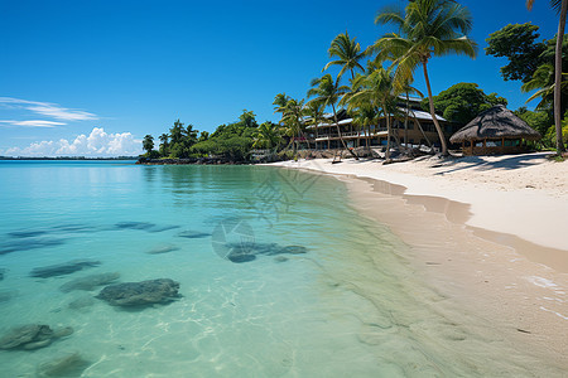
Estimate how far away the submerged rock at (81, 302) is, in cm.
414.8
